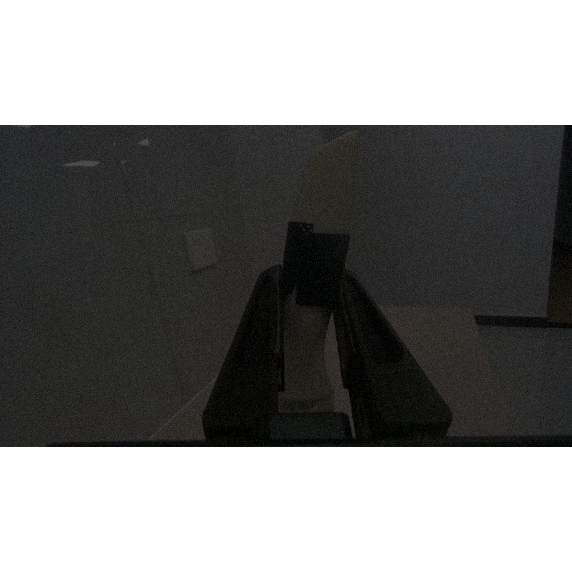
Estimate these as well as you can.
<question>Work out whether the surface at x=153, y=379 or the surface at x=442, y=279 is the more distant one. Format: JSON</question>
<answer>{"estimate": "surface at x=442, y=279"}</answer>
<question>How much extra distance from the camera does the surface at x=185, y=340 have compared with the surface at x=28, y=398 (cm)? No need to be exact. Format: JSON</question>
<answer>{"estimate_cm": 25}</answer>
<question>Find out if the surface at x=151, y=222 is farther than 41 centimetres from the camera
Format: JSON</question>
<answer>{"estimate": true}</answer>
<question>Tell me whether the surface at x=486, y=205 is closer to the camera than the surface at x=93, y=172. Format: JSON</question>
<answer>{"estimate": false}</answer>
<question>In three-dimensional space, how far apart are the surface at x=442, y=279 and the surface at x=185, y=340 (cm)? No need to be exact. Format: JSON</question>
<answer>{"estimate_cm": 180}</answer>
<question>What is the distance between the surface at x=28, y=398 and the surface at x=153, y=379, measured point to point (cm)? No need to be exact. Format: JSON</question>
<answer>{"estimate_cm": 19}</answer>
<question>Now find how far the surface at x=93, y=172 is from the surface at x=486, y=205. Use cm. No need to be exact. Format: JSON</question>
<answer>{"estimate_cm": 200}</answer>
